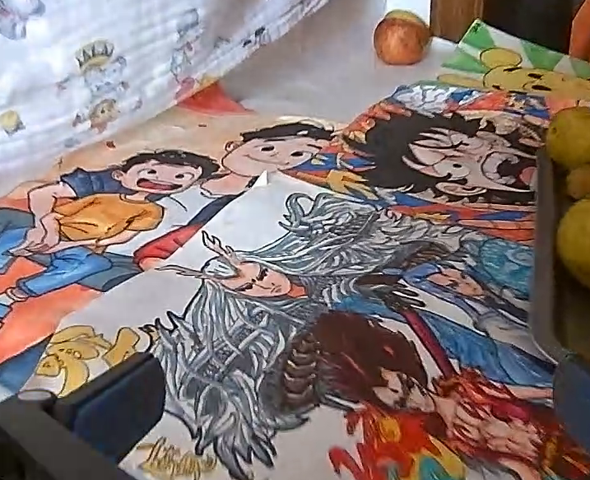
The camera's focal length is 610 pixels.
- I need to know which is nearer the camera, point (585, 69) or point (527, 328). Reply in plain English.
- Comparing how far point (585, 69) and point (527, 328) are from the camera, the nearer is point (527, 328).
- Is point (37, 119) less than 51cm out from the lens? Yes or no?
- Yes.
- How far from the camera would you say point (366, 269) is? Use cm. Reply in plain English.
- Point (366, 269) appears at a camera distance of 33.6cm.
- i need the depth for point (505, 143)
Use cm. Reply in plain English.
- Seen from the camera, point (505, 143) lies at a depth of 50.5cm.
- How far does the camera sit from point (20, 350)? Use cm. Reply in plain English.
- The camera sees point (20, 350) at a depth of 27.1cm.
